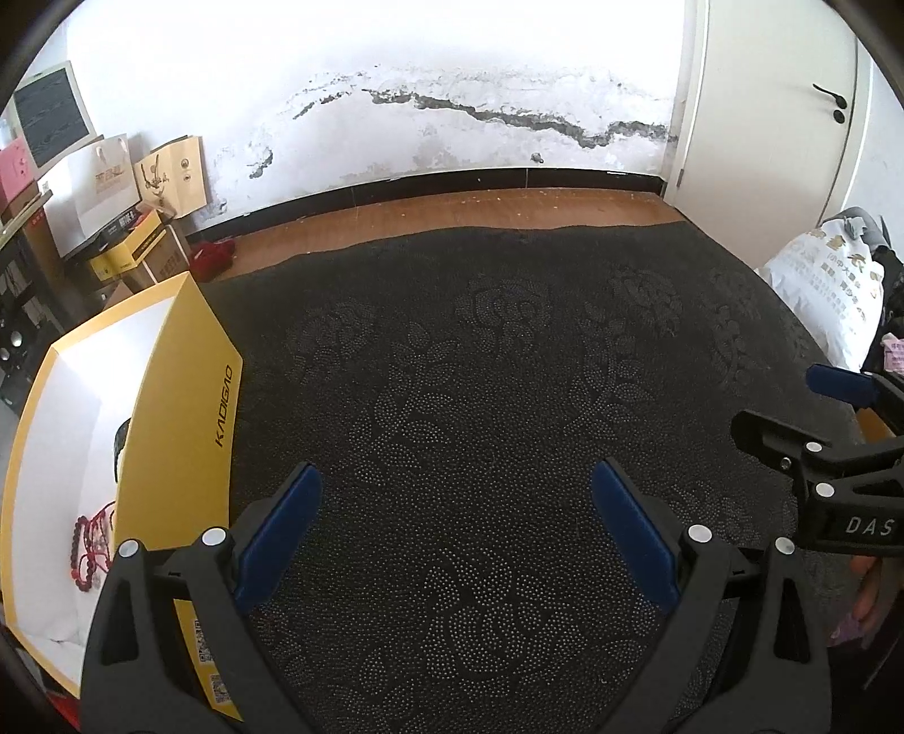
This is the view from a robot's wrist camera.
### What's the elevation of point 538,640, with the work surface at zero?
0 millimeters

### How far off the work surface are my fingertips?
89 millimeters

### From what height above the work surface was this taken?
213 millimeters

